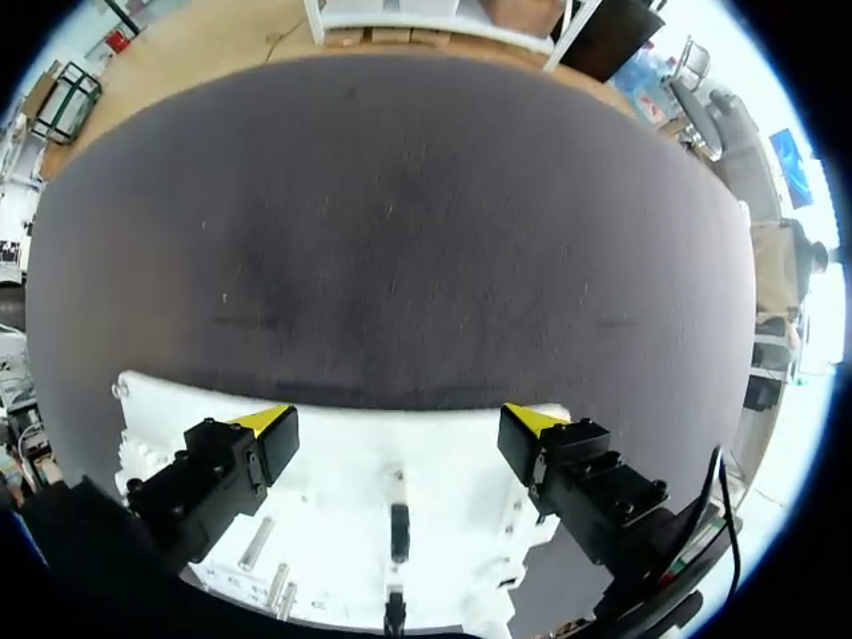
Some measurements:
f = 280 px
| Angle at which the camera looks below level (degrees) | 83 deg |
